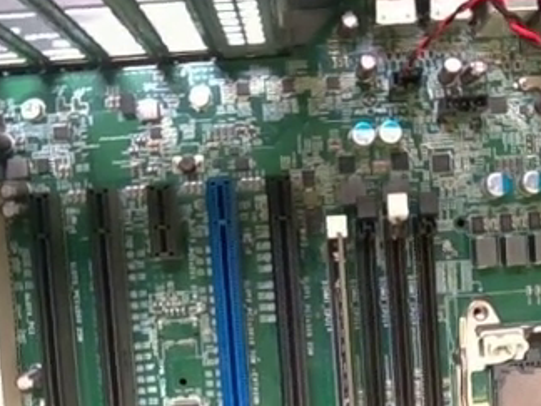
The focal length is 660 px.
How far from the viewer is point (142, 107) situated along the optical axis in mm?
238

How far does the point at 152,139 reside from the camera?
24.0 centimetres

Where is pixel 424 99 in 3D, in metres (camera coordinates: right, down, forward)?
(0.055, -0.037, 0.235)

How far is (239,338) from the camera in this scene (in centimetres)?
22.3

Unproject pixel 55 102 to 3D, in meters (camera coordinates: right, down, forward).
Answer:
(-0.075, -0.035, 0.242)

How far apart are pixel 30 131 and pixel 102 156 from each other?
2.7cm

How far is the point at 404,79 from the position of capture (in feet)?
0.72

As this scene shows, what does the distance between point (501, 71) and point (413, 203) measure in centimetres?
5.7

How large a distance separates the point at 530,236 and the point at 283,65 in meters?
0.11

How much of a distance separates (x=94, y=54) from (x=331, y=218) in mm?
97

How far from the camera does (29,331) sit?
0.775ft

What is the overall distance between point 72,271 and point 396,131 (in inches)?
4.88

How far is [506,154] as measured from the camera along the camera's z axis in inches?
9.14

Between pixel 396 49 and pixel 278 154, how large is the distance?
2.21 inches

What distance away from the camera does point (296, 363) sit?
22.1 centimetres

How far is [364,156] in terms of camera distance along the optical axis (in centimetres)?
23.5

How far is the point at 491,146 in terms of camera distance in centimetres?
23.3

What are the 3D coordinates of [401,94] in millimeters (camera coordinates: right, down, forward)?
(47, -38, 235)
